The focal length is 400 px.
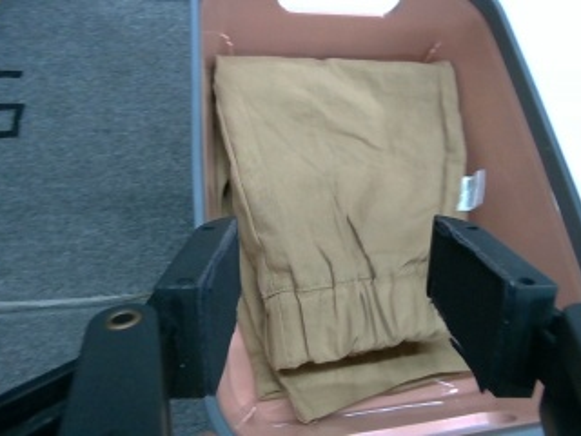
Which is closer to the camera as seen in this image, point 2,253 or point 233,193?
point 233,193

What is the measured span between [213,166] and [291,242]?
0.202 ft

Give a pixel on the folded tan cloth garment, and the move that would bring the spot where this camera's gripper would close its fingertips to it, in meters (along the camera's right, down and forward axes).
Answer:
(340, 209), offset (0.019, -0.013, 0.140)

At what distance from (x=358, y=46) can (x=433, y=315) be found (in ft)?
0.66

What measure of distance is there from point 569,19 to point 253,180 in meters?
0.39

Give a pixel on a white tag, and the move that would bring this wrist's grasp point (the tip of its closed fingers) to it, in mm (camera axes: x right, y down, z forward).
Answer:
(472, 191), offset (111, -25, 151)

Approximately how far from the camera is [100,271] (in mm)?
906

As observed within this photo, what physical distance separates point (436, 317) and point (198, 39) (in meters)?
0.20

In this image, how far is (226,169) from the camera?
0.24 m

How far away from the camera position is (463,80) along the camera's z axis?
280mm

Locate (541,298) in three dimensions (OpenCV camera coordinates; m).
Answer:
(0.045, 0.014, 0.068)

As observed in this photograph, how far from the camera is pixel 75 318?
2.847 feet

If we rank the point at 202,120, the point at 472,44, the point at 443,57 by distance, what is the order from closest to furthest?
the point at 202,120 < the point at 472,44 < the point at 443,57

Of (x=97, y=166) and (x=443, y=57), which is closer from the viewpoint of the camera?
(x=443, y=57)

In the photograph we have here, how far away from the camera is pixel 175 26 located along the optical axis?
1.17 m

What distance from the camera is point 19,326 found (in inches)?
33.39

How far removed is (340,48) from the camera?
0.970ft

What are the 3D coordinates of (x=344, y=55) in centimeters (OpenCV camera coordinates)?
(4.1, -12.5, 30.0)

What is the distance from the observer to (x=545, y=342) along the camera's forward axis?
0.07m
